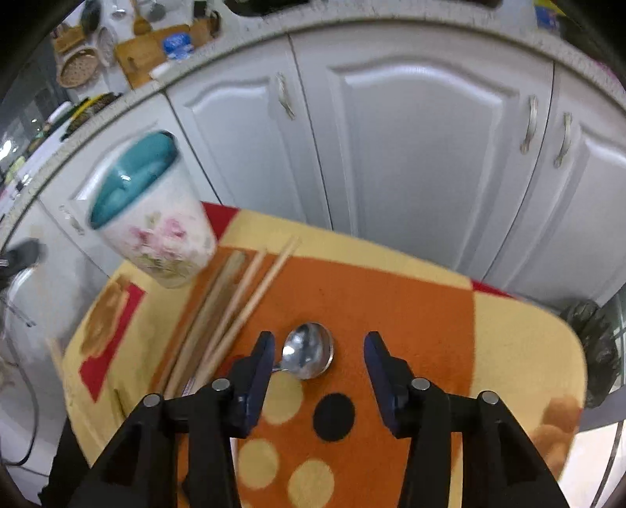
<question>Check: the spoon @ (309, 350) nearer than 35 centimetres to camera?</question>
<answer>Yes</answer>
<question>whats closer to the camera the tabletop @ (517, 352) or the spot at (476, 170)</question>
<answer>The tabletop @ (517, 352)</answer>
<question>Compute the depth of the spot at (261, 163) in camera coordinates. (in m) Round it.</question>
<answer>0.58 metres</answer>
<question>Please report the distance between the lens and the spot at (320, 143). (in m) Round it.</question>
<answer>0.46 metres</answer>
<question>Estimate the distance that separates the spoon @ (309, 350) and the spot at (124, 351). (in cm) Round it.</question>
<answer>22 centimetres</answer>
